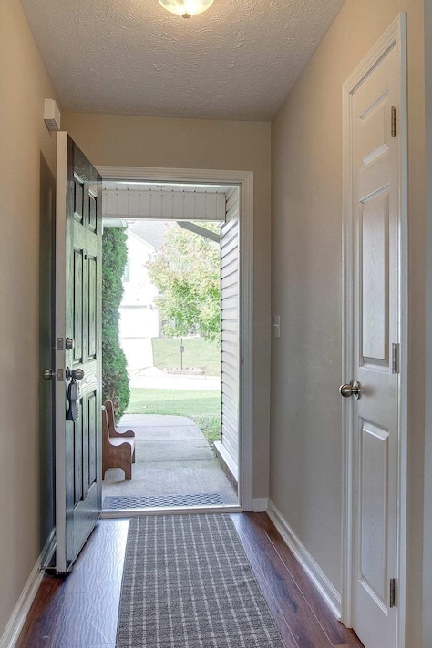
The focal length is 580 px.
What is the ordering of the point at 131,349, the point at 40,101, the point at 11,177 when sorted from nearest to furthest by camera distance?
1. the point at 11,177
2. the point at 40,101
3. the point at 131,349

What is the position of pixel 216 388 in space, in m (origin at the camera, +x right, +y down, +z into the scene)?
(0.01, 1.00, 9.03)

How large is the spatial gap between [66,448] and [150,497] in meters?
1.45

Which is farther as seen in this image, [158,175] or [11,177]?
[158,175]

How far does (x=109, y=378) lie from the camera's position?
20.6 feet

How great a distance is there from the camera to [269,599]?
2.49m

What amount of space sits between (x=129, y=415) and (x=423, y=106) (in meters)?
6.56

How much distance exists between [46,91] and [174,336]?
6541 millimetres

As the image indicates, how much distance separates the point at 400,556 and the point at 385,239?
101 centimetres

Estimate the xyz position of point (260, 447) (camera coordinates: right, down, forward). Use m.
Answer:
(0.28, 0.79, 3.71)

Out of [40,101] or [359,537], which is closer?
[359,537]

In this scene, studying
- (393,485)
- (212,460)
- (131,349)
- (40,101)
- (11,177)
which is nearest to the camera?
(393,485)

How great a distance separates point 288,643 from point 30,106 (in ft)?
8.06

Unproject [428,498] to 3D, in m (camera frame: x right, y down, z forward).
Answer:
(0.61, 0.50, 1.64)

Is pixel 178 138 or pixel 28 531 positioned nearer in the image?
pixel 28 531

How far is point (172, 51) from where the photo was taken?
275 cm

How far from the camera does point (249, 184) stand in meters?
3.70

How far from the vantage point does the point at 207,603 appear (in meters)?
2.45

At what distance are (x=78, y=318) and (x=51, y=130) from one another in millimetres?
1009

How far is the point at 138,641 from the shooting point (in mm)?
2171

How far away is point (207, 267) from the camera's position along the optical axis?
30.3 feet

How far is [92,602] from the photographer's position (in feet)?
8.17

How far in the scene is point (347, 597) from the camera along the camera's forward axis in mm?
2248
